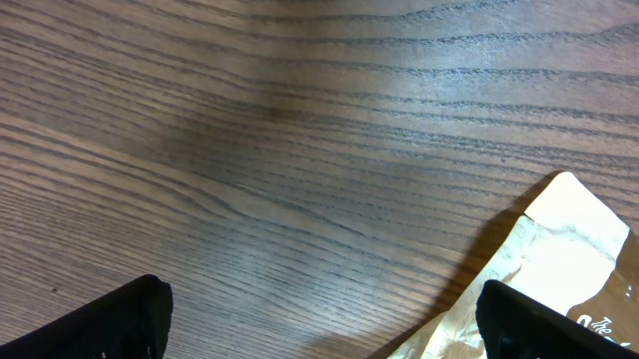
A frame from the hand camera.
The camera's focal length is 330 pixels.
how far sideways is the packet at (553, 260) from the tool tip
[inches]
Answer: 5 right
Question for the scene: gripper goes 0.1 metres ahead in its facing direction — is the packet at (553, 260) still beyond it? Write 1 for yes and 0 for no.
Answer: 0
